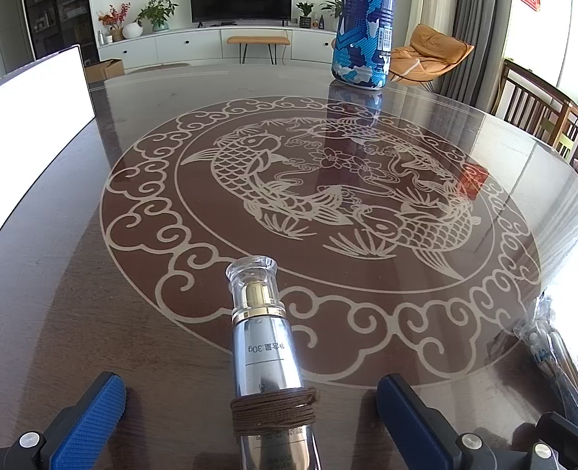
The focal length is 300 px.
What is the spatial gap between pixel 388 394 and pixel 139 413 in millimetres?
97

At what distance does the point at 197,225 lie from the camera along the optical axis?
6.67 inches

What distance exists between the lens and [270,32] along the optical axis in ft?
7.331

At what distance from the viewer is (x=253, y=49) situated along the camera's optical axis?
230.3 centimetres

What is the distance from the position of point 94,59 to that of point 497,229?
338.0 cm

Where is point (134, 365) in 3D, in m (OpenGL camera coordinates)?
(-0.065, -0.053, -0.106)

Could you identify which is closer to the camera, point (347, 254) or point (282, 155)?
point (347, 254)

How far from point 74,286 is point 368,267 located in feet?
0.525

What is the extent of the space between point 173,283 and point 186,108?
244 mm

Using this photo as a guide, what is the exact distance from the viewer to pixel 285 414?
82 millimetres

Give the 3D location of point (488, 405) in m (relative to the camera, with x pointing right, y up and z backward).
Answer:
(0.103, -0.075, -0.107)

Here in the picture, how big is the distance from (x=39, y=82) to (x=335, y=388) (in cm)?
33.7

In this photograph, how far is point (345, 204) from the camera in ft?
0.647

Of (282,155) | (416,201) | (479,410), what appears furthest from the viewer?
(282,155)

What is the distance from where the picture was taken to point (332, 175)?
0.221 metres

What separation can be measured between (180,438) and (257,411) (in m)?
0.037

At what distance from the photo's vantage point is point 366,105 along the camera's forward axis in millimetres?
361

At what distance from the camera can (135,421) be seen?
0.293ft

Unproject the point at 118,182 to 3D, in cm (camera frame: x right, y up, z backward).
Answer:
(-12.4, 4.4, -19.8)

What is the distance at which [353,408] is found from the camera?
0.344ft

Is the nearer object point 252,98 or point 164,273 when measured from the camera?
point 164,273

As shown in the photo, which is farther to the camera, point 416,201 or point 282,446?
point 416,201

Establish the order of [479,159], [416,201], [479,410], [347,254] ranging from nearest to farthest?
1. [479,410]
2. [347,254]
3. [416,201]
4. [479,159]
